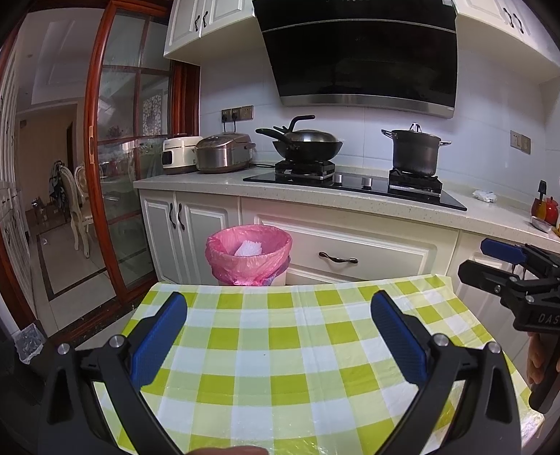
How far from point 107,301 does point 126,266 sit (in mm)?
356

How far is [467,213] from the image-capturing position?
485mm

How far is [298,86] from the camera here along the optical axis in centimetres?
96.5

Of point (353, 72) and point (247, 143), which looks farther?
point (247, 143)

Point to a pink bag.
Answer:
(249, 256)

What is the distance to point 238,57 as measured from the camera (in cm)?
117.0

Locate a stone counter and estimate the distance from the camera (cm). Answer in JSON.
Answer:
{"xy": [316, 190], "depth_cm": 64.5}

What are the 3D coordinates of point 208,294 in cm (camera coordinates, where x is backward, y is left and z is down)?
(-50.1, 17.1, 16.0)

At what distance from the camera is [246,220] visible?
2.689 feet

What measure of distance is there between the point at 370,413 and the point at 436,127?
120.9cm

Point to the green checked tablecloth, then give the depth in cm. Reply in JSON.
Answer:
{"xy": [280, 355], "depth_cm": 34.1}

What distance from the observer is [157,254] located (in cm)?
122.6

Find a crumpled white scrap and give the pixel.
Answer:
(485, 196)

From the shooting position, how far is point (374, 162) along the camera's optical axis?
1066 millimetres

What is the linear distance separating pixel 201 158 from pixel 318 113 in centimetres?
68.1

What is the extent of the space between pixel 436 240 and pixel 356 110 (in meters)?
0.816

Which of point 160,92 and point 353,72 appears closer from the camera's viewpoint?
point 353,72

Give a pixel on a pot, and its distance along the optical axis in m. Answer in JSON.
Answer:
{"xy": [416, 152], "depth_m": 0.659}

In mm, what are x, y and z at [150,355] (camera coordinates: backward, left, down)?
(-68, 53, 52)

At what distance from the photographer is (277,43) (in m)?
0.806

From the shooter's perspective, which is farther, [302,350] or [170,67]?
[170,67]

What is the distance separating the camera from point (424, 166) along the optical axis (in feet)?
2.177

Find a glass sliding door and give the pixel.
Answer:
(117, 174)
